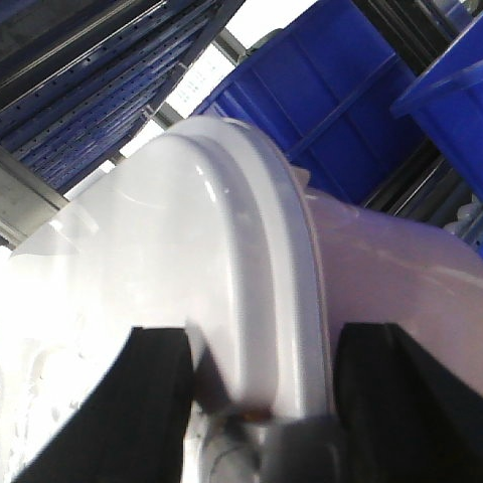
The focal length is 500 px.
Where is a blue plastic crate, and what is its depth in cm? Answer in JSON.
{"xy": [323, 83], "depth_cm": 84.0}
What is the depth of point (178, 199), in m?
0.128
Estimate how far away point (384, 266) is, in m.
0.137
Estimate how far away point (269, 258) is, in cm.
11.0
